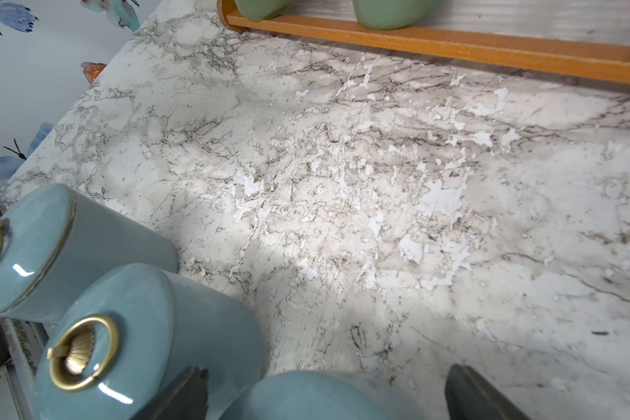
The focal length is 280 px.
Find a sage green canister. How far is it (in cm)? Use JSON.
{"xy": [390, 5], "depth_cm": 20.0}
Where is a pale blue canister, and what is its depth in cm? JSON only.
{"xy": [149, 324], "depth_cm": 10.9}
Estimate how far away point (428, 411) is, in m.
0.132
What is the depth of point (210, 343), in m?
0.130
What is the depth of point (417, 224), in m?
0.170
